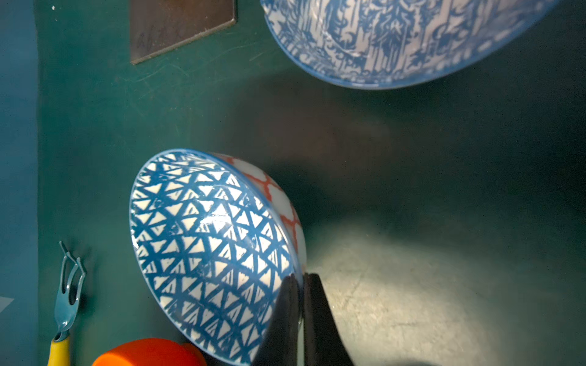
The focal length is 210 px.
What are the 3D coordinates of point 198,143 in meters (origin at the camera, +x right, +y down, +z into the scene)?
(-0.087, -0.029, 0.192)

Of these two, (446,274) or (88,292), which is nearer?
(446,274)

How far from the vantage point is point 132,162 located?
232 mm

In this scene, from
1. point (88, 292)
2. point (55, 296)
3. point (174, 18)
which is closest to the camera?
point (174, 18)

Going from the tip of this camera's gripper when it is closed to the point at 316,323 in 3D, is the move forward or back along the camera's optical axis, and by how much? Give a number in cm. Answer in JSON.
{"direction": "back", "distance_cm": 3.2}

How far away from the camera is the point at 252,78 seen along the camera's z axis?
0.553ft

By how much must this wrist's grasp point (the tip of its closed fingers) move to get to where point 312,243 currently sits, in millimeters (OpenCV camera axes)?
(10, -5, 55)

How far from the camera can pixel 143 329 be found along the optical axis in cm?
22.6

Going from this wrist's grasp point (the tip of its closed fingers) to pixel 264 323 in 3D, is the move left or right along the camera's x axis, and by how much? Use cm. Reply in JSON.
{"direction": "left", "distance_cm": 2.1}

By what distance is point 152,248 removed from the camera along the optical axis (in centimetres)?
14.0

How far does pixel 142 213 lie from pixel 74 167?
0.844 ft

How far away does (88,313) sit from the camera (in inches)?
10.67

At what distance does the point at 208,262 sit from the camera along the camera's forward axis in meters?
0.148

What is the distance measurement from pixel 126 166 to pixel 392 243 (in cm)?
28.1

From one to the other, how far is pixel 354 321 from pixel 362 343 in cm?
1.4

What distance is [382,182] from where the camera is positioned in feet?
0.428

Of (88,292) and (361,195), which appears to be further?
(88,292)

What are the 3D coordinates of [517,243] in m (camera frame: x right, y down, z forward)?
(0.116, 0.033, 0.106)

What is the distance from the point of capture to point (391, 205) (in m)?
0.128

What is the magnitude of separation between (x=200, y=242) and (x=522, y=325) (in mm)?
191

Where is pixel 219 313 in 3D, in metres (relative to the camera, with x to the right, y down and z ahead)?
(-0.047, 0.083, 0.133)

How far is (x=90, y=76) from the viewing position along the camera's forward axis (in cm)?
26.9

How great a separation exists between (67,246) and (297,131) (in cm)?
37.7

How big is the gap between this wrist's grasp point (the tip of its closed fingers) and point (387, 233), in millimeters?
68

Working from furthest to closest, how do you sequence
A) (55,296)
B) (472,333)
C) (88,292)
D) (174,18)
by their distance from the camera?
(55,296), (88,292), (174,18), (472,333)

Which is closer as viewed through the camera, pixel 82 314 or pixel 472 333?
pixel 472 333
